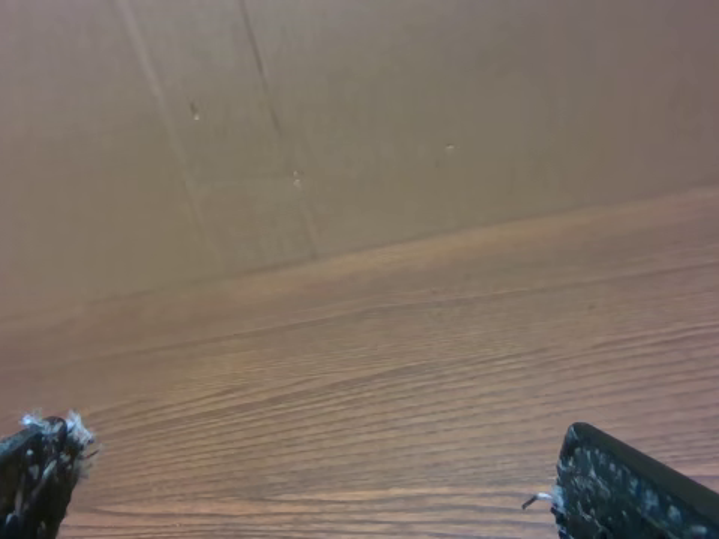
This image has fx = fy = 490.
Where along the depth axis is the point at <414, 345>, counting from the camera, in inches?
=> 17.0 inches from the camera.
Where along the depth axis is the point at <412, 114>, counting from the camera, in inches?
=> Around 22.0 inches.
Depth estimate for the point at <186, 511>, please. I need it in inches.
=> 12.8 inches, roughly.
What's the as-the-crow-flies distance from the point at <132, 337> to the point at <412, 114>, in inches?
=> It's about 17.0 inches.
